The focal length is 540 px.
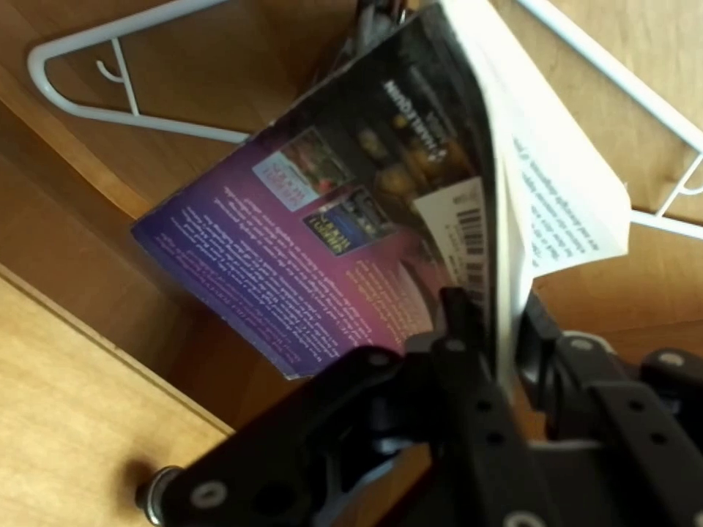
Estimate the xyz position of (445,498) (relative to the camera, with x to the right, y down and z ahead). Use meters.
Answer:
(0.015, 0.037, 0.083)

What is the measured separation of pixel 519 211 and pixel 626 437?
0.073 meters

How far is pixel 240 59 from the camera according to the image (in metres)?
0.283

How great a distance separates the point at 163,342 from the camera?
0.428 metres

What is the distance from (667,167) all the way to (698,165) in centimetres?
1.4

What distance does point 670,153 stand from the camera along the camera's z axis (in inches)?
10.56

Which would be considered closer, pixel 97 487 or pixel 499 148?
pixel 499 148

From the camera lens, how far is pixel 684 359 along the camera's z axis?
0.114 meters

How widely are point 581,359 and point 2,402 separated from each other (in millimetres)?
173

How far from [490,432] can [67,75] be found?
320 millimetres

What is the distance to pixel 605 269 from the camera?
34.1 centimetres

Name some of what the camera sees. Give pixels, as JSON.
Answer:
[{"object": "white hanger", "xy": [677, 118]}]

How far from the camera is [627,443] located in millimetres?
85

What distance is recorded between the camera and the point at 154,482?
20.2cm

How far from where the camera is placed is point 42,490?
182 millimetres

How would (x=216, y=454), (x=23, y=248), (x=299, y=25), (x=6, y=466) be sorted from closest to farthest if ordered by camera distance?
(x=216, y=454)
(x=6, y=466)
(x=299, y=25)
(x=23, y=248)

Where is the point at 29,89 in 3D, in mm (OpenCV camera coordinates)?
(-187, -101, 327)
